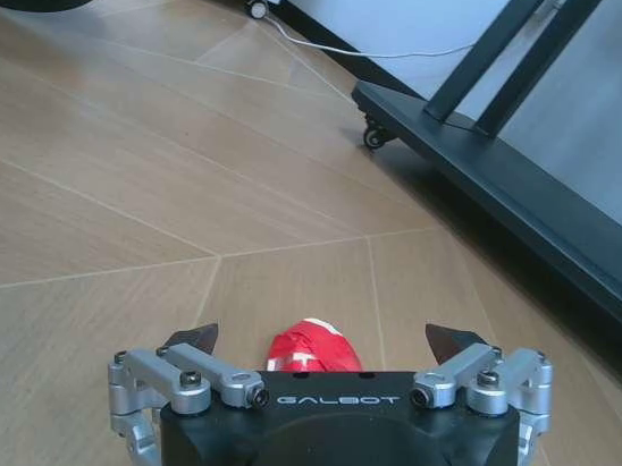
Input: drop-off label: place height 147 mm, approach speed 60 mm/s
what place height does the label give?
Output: 147 mm
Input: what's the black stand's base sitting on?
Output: caster wheels on the floor
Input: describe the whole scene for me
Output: A black gripper with silver linkages, marked GALBOT, points down at a tan floor with pale seam lines. A crumpled red and white item lies just beyond the gripper body, between its fingers. Toward the upper right there's a black wheeled stand, with a white cable running near the wall.
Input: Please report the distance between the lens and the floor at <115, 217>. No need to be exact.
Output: Approx. 31 centimeters.
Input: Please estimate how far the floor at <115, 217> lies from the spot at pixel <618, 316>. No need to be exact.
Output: Approx. 50 centimeters.
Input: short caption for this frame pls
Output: Robot gripper over a red and white item on the floor
